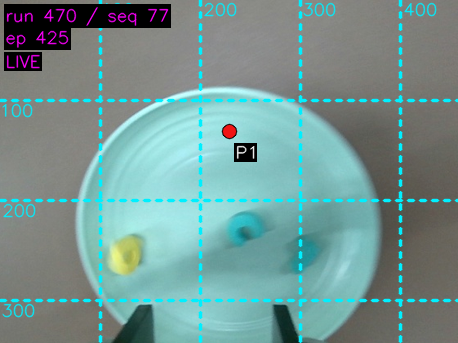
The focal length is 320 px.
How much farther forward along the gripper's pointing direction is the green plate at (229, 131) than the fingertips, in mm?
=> It's 46 millimetres.
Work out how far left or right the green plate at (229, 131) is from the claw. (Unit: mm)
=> Maybe 9 millimetres to the right.
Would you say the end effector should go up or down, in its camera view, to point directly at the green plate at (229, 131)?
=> Direction: up.
